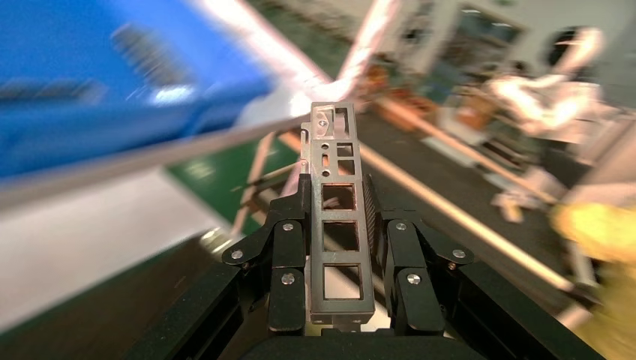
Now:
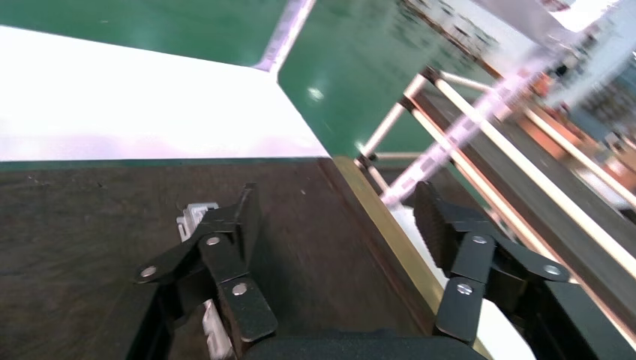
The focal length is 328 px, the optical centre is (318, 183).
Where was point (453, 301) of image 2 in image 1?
on the gripper
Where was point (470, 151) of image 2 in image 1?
hidden
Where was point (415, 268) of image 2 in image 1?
hidden
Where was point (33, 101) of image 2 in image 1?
out of view
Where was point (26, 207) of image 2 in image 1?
out of view
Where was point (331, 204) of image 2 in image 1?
hidden
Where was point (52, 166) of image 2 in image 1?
out of view
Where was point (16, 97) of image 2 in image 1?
out of view
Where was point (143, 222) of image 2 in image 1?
out of view
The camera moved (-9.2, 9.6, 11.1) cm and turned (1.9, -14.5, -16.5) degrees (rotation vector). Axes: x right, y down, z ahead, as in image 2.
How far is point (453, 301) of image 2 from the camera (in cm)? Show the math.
Match in image 1: it moves with the camera, so can't triangulate
Estimated depth ≈ 8.6 cm
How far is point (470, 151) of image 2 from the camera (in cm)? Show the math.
Match in image 1: hidden, so can't triangulate
Estimated depth ≈ 94.2 cm
